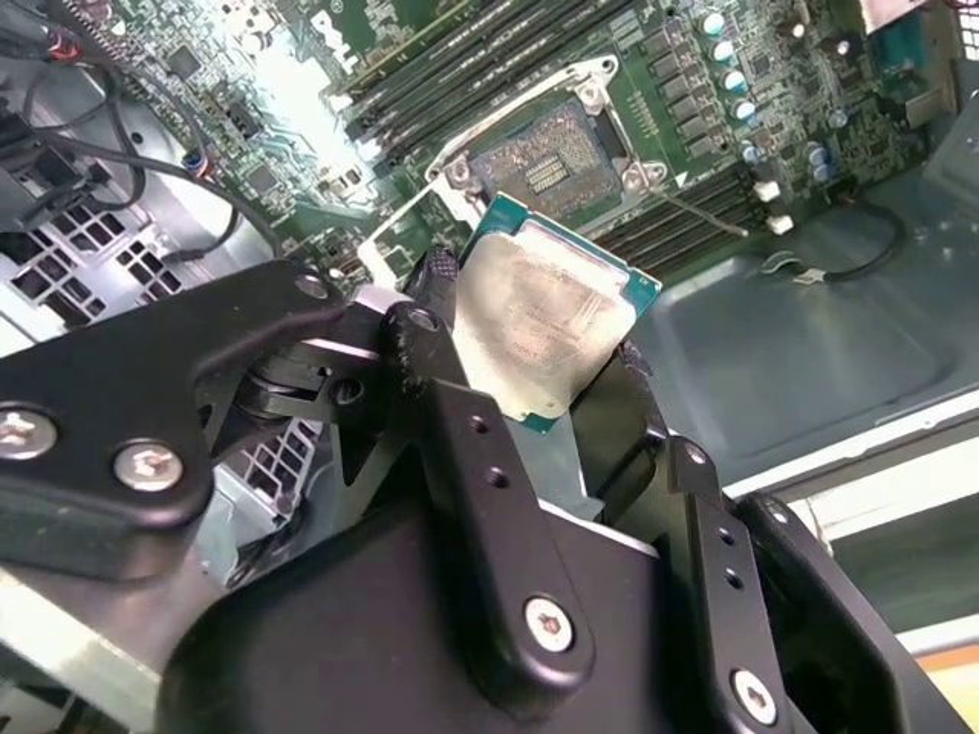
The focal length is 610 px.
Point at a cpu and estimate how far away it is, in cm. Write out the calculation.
Pixel: (549, 311)
Endpoints: (457, 276), (607, 362)
Span in the image = √((607 - 457)² + (362 - 276)²) = 173 px
Real span ≈ 4.3 cm
Distance from the camera = focal length · real span / span in the image = 610 · 4.3 / 173 = 15.2 cm
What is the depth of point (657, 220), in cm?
30.8
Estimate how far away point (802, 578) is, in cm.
9.9
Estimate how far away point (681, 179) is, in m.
0.298
